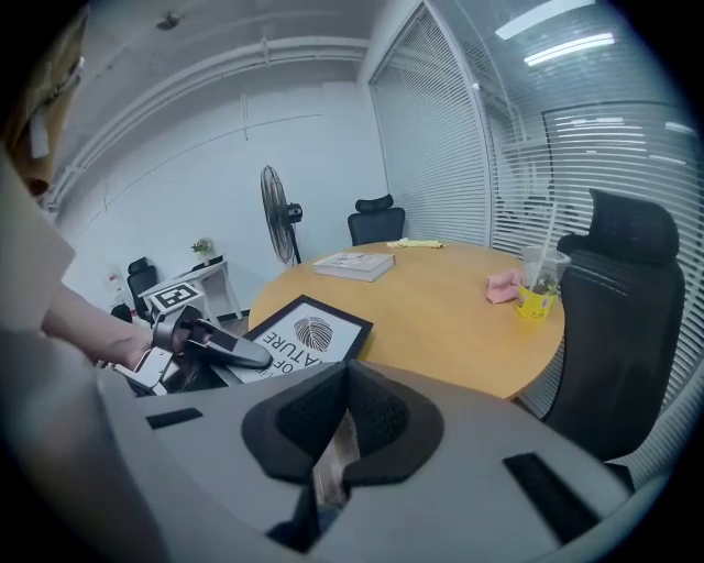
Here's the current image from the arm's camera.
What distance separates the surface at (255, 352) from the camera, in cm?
18.6 cm
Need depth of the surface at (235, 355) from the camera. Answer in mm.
167 mm
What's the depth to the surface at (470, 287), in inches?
14.4 in
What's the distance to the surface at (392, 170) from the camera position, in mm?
1408 mm
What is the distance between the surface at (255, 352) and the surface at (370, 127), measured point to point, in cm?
217.7 cm
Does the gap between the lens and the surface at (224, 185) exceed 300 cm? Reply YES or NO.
NO
